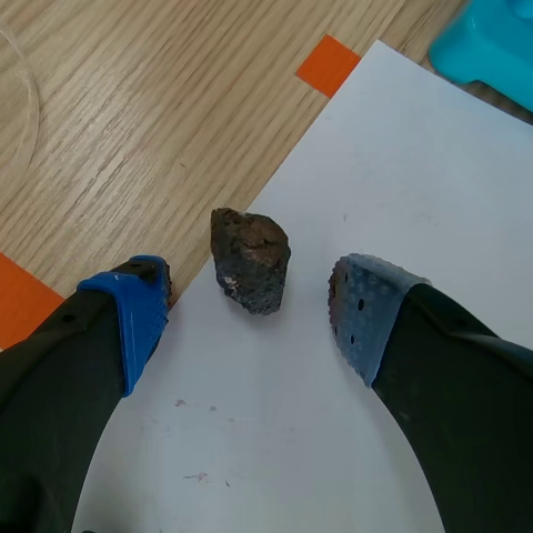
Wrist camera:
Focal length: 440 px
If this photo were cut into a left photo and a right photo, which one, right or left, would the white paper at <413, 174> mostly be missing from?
left
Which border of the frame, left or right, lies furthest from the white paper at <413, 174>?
left
